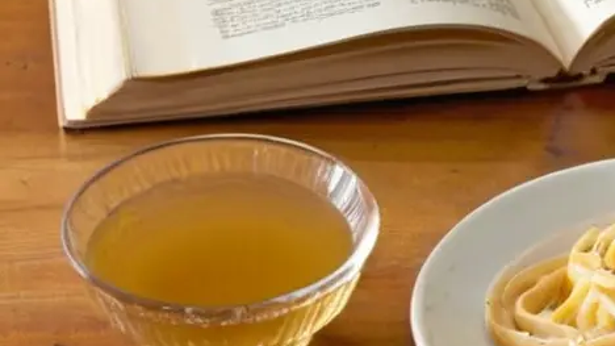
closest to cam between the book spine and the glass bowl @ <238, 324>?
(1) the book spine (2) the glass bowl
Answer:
2
